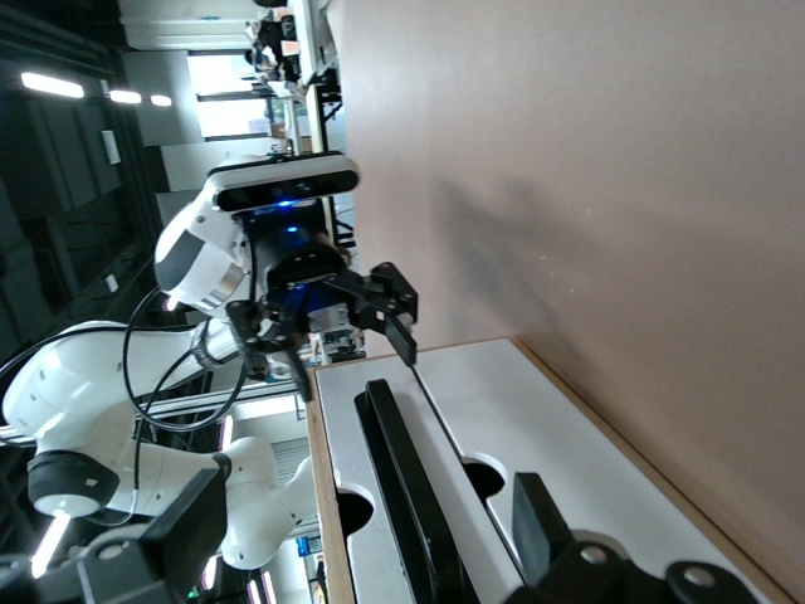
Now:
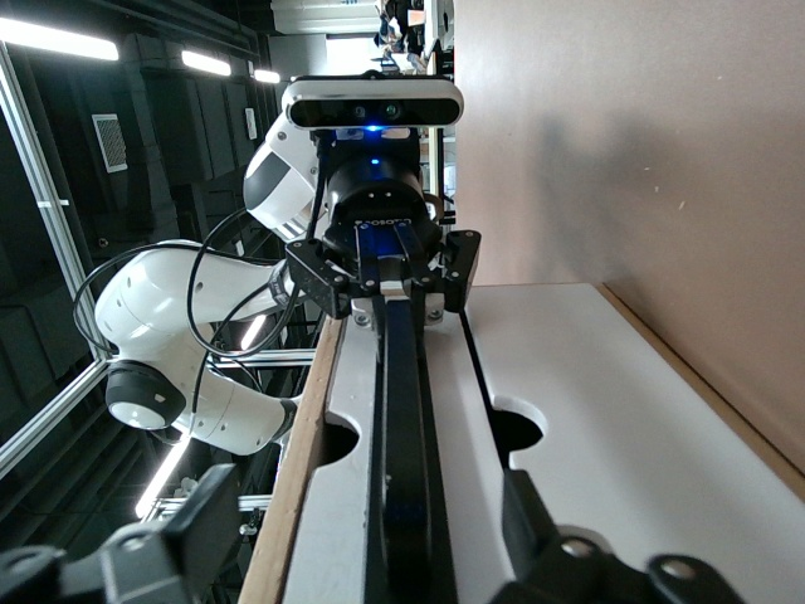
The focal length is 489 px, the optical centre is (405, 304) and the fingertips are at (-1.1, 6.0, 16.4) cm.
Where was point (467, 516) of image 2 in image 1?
[473, 554]
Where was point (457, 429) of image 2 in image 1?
[445, 485]
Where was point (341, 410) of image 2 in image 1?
[350, 482]
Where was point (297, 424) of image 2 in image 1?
[319, 503]
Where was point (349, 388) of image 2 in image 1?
[349, 461]
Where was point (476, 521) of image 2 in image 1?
[480, 559]
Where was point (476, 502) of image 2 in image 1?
[475, 543]
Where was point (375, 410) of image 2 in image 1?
[378, 478]
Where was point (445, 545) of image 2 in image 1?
[467, 579]
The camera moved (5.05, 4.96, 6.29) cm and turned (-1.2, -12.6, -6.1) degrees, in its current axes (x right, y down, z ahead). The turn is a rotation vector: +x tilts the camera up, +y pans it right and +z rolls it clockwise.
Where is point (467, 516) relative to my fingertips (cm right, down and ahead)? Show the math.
Match in image 1: (473, 554)
Lens distortion: small
Corrected for the turn = (473, 554) rotated by (1.2, 12.6, 6.1) degrees = (558, 565)
Parallax in x = 558 − 467 = 91 px
Pixels from centre = 558 − 405 = 153 px
Depth = (focal length × move right − pixels from centre × move ahead) ÷ parallax = (489 × 5.05 − 153 × 6.29) ÷ 91 = (2469.45 − 962.37) ÷ 91 = 1507.08 ÷ 91 = 16.6 cm
Right of the camera = (x − centre x) × depth ÷ focal length = (467 − 405) × 16.6 ÷ 489 = 2.1 cm
Down from the camera = (y − centre y) × depth ÷ focal length = (516 − 304) × 16.6 ÷ 489 = 7.2 cm
From the fingertips = (right, down, depth) − fingertips = (2.1, 7.2, 16.6) − (-1.1, 6.0, 16.4) = (3.2, 1.2, 0.2) cm
Would the fingertips close on that exact spot? maybe
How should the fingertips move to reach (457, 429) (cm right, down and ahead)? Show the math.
Match in image 1: (445, 485)
Lens distortion: small
Corrected for the turn = (445, 485) rotated by (1.2, 12.6, 6.1) degrees = (536, 489)
Parallax in x = 536 − 457 = 79 px
Pixels from centre = 536 − 405 = 131 px
Depth = (focal length × move right − pixels from centre × move ahead) ÷ parallax = (489 × 5.05 − 131 × 6.29) ÷ 79 = (2469.45 − 823.99) ÷ 79 = 1645.46 ÷ 79 = 20.8 cm
Right of the camera = (x − centre x) × depth ÷ focal length = (457 − 405) × 20.8 ÷ 489 = 2.2 cm
Down from the camera = (y − centre y) × depth ÷ focal length = (429 − 304) × 20.8 ÷ 489 = 5.3 cm
From the fingertips = (right, down, depth) − fingertips = (2.2, 5.3, 20.8) − (-1.1, 6.0, 16.4) = (3.3, -0.7, 4.4) cm
Would the fingertips close on that exact spot? no
